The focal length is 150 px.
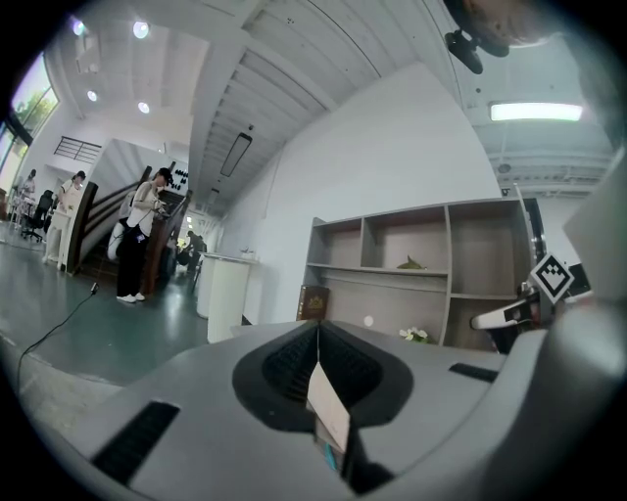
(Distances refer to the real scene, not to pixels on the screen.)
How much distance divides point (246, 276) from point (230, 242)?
6.277 ft

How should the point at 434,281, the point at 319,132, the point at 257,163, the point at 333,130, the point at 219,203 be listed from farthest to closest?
the point at 219,203 → the point at 257,163 → the point at 319,132 → the point at 333,130 → the point at 434,281

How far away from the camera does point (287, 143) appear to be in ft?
6.003

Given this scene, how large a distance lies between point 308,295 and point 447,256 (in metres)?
0.595

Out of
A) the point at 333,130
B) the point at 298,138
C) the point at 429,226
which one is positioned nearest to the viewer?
the point at 429,226

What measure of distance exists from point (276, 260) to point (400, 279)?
0.976m

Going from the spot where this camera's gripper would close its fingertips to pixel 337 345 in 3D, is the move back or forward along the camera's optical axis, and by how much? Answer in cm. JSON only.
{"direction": "back", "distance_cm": 2.6}

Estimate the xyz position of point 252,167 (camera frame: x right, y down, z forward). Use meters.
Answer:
(-1.213, -1.569, 2.489)

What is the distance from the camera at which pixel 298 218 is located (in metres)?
1.153

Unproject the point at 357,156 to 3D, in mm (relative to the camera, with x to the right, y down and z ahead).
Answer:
(270, -613, 853)

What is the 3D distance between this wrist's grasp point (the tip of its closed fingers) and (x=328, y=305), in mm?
683

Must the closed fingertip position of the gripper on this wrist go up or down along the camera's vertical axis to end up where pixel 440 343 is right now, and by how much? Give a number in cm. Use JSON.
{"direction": "down", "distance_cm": 20.5}

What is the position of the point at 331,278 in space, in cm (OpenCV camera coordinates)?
(8.3, 15.2, 76.4)

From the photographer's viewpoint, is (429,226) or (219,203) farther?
(219,203)

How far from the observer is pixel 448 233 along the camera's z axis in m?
0.344

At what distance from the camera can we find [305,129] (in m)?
1.555

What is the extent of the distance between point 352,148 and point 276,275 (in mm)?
1128

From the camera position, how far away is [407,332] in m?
0.386

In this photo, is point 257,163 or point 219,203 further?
point 219,203

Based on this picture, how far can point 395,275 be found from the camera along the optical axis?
53.6 cm

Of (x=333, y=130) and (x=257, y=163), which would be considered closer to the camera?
(x=333, y=130)

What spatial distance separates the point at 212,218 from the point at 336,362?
18.876 feet

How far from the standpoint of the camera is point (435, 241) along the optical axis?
465 mm

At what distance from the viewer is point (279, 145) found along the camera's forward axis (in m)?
1.943

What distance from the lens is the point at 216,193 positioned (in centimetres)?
291.3

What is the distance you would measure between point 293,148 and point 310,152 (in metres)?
0.502

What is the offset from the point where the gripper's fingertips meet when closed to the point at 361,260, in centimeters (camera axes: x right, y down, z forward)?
(16.6, -1.1, 43.1)
